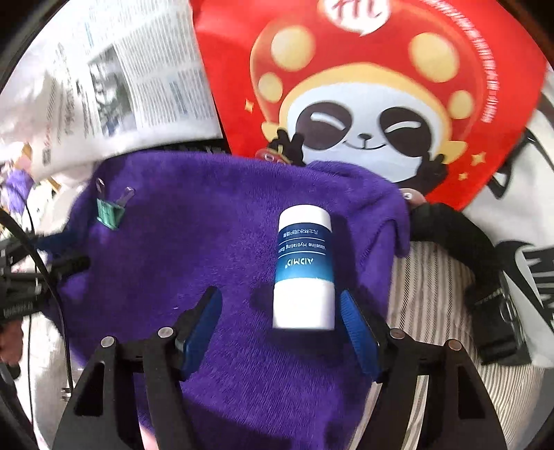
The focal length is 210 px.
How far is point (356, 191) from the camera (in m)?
0.136
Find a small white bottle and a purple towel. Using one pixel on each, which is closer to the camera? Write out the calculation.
Small white bottle: at (304, 283), depth ≈ 11.0 cm
Purple towel: at (199, 224), depth ≈ 17.1 cm
Comparison: 11.0 < 17.1
Closer to the camera: small white bottle
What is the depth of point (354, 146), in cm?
13.0
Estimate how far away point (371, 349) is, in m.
0.069
